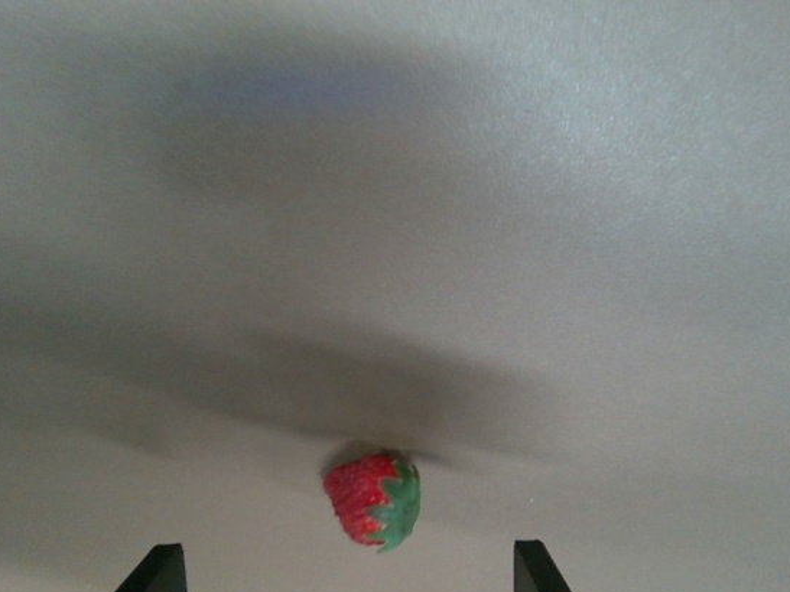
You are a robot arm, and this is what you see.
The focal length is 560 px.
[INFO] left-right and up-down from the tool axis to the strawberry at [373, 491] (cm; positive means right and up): 0.6, 1.0
